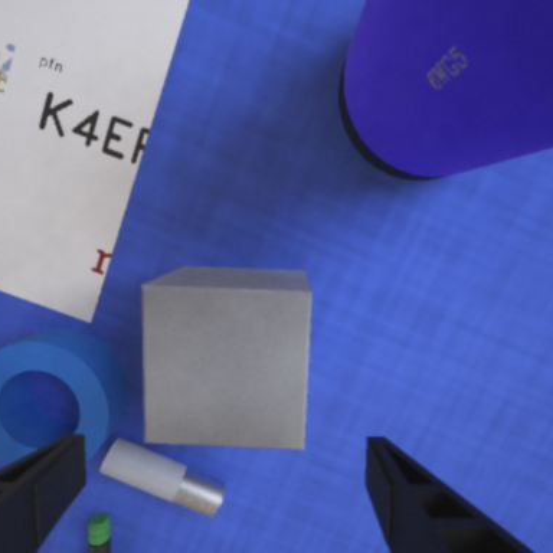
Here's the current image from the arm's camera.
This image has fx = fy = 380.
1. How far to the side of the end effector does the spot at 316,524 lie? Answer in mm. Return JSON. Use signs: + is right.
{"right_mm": 29}
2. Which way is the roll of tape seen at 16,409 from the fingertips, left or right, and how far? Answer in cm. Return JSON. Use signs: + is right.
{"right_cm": -9.4}
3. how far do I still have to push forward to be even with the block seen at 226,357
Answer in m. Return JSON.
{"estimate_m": 0.028}
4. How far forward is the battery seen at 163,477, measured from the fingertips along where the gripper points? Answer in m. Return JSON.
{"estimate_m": 0.067}
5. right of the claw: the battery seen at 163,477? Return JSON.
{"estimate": false}
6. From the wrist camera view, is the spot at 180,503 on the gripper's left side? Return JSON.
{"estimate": true}
